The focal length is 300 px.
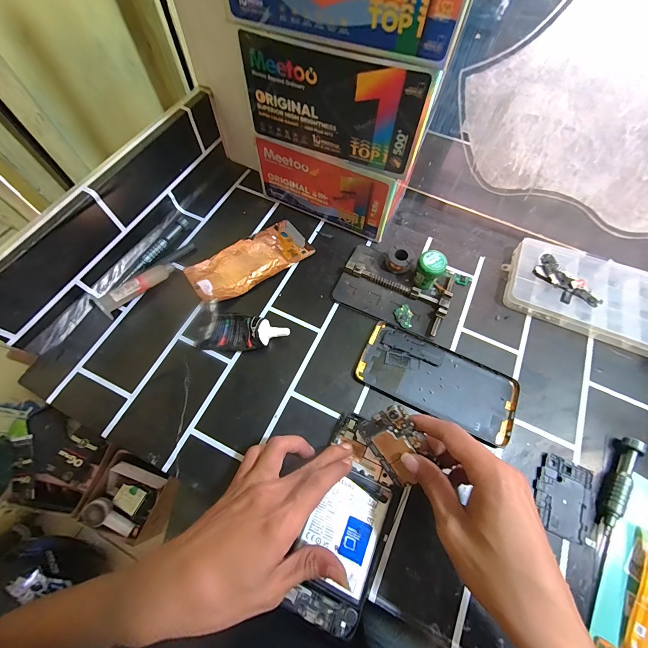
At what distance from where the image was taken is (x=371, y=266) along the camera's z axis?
36.8 centimetres

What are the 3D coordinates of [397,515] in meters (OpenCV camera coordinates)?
(0.066, 0.172, 0.269)

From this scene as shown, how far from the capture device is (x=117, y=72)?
0.628 meters

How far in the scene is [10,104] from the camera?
1.572 ft

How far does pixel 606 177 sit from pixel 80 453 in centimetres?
123.6

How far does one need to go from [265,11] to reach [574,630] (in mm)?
434

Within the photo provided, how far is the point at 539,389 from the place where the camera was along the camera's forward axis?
0.321 metres

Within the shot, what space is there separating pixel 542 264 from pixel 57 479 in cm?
118.9

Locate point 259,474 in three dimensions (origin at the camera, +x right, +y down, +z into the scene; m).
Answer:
(-0.051, 0.120, 0.237)

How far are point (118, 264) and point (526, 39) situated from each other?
0.465 m

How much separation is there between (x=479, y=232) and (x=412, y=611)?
0.419 metres

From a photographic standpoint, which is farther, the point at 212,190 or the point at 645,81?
the point at 212,190

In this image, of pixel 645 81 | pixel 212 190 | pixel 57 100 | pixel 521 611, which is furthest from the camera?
pixel 57 100

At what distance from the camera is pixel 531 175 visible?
0.334m

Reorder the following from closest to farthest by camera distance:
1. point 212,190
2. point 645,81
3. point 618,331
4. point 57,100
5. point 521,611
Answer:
point 521,611 < point 645,81 < point 618,331 < point 212,190 < point 57,100

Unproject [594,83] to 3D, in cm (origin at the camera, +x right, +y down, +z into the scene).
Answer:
(23.5, -20.8, 25.9)

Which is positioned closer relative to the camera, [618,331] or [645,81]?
[645,81]

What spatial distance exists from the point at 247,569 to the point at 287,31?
0.385 meters

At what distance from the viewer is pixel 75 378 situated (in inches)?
12.16

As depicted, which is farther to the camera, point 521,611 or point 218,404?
point 218,404

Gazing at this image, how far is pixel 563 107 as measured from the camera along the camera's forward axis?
27.8 centimetres

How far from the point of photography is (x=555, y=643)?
15.3cm

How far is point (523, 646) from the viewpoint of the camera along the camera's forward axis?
157 millimetres
